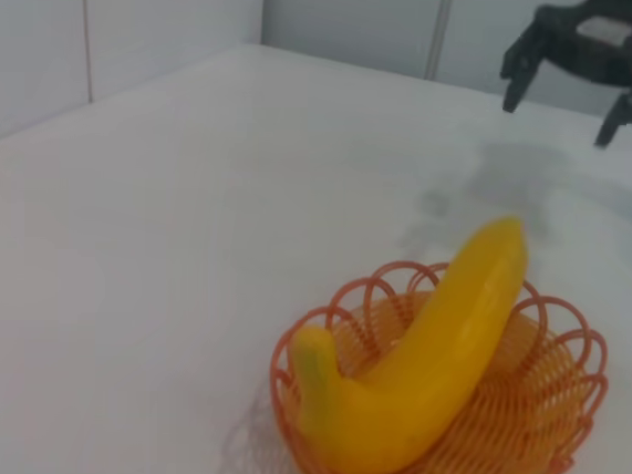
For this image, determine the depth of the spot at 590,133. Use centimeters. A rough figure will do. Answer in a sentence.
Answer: The spot at 590,133 is at a depth of 73 cm.
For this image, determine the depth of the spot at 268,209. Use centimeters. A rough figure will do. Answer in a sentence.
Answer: The spot at 268,209 is at a depth of 50 cm.
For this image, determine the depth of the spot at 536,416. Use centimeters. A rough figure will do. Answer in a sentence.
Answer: The spot at 536,416 is at a depth of 32 cm.
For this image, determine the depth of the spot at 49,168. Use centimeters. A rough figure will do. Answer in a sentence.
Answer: The spot at 49,168 is at a depth of 52 cm.
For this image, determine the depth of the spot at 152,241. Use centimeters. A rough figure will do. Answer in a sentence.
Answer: The spot at 152,241 is at a depth of 44 cm.
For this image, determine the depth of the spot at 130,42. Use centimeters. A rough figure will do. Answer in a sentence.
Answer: The spot at 130,42 is at a depth of 68 cm.
